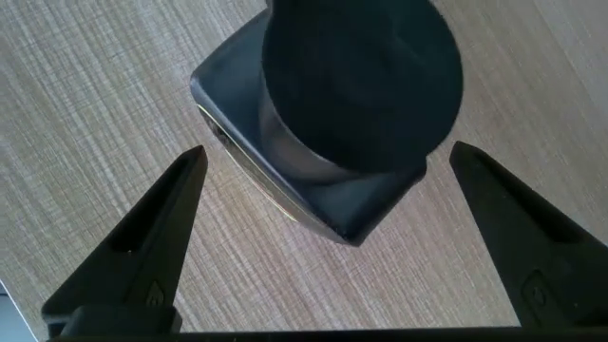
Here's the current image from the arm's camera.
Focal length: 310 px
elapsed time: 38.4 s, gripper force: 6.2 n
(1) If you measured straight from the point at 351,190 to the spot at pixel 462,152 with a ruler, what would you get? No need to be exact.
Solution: 60 millimeters
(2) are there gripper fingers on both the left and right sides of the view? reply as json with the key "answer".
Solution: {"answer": "yes"}
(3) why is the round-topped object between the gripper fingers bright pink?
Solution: it isn't pink, it's black or very dark.
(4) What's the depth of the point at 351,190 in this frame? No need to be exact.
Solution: 79 millimeters
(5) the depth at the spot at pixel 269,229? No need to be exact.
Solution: 170 millimeters
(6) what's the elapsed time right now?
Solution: the elapsed time is 38.4 s.
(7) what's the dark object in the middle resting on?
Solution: a wood-grain surface
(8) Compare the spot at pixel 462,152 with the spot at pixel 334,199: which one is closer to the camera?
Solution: the spot at pixel 334,199
